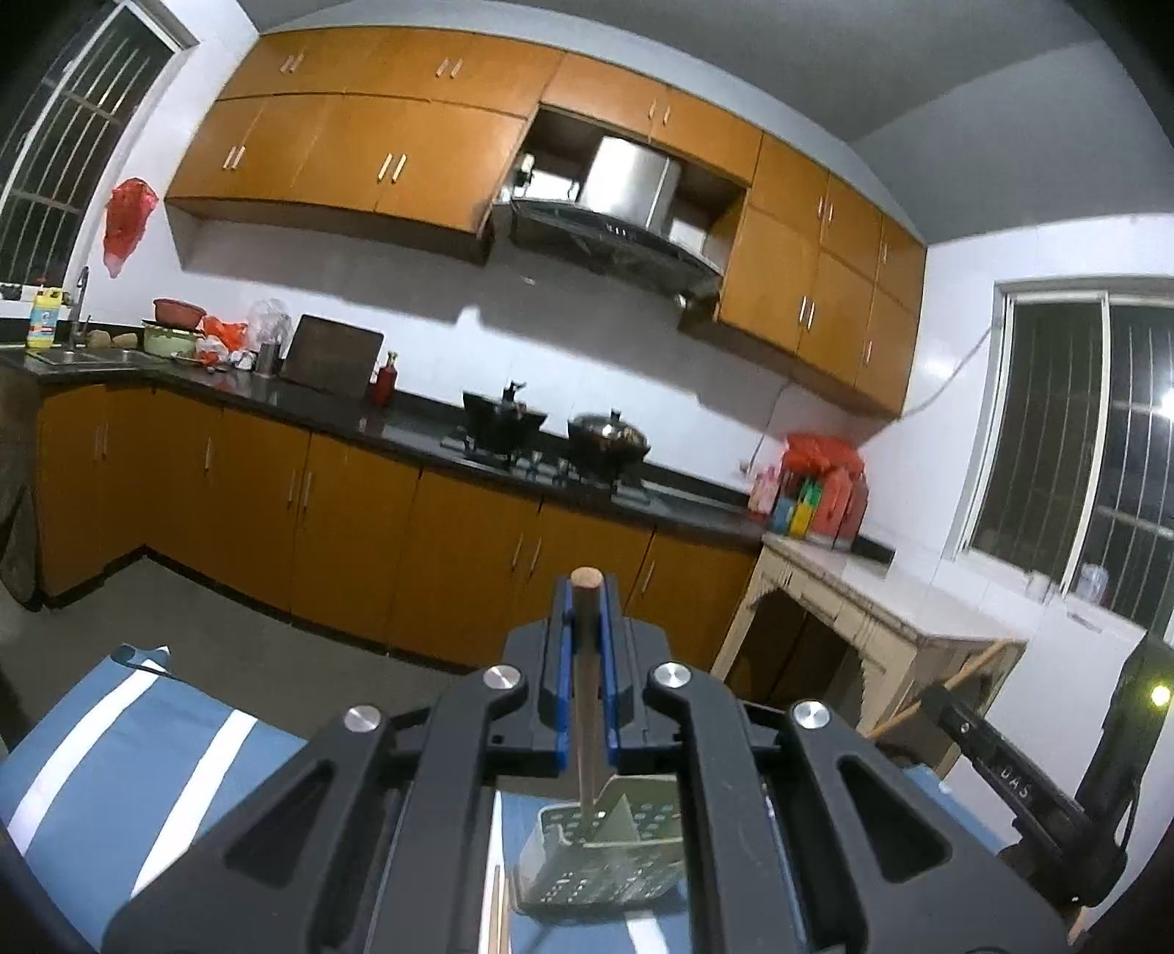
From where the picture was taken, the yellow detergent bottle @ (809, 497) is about 202.3 cm away.
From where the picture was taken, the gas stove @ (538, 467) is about 151.5 cm away.
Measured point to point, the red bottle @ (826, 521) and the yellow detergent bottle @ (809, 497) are 23.5 cm apart.
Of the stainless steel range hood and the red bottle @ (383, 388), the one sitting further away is the red bottle.
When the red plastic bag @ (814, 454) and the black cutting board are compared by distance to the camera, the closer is the black cutting board.
